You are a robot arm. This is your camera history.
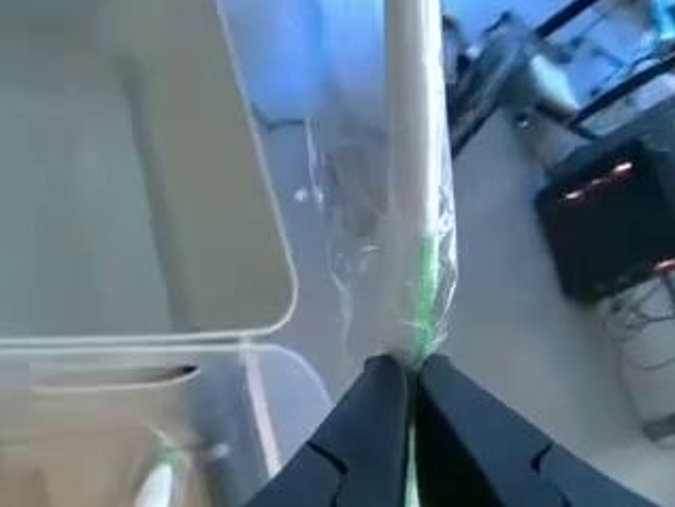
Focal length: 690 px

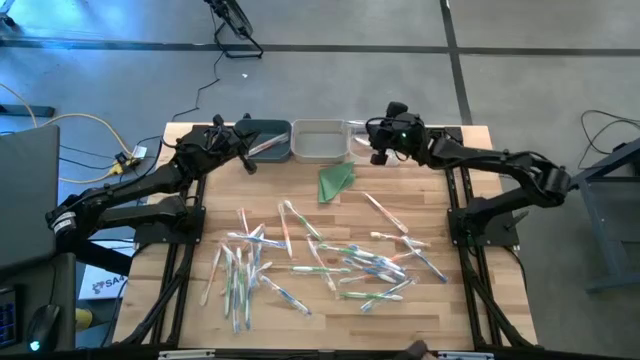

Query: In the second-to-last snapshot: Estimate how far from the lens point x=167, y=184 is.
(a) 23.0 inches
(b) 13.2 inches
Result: (b) 13.2 inches
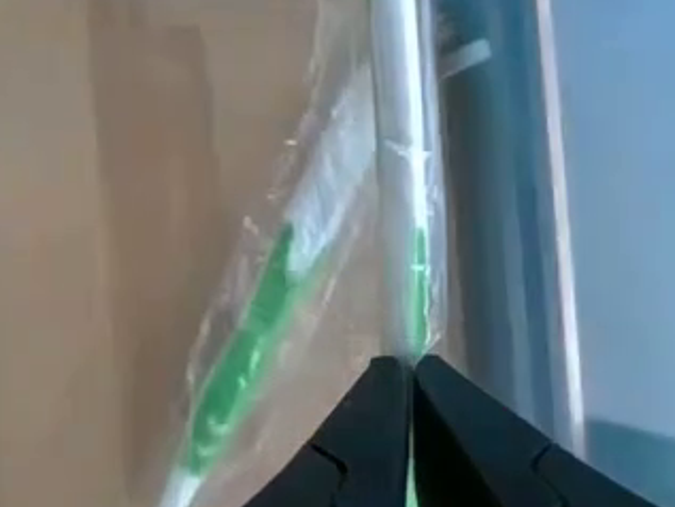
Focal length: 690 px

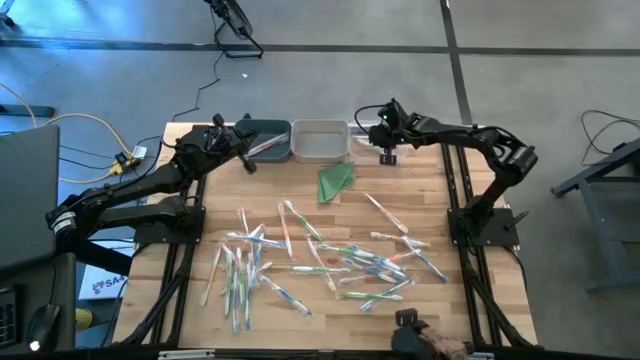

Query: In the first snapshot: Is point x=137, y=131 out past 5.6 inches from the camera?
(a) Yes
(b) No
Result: (a) Yes
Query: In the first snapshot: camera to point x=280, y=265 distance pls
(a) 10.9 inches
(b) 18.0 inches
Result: (a) 10.9 inches
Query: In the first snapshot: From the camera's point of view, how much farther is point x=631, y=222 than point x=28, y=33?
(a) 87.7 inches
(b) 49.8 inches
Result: (a) 87.7 inches
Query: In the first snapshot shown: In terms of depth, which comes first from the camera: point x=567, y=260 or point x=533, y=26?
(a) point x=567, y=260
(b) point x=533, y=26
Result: (a) point x=567, y=260
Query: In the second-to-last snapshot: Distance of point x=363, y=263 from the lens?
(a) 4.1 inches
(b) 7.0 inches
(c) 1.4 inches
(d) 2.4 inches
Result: (b) 7.0 inches
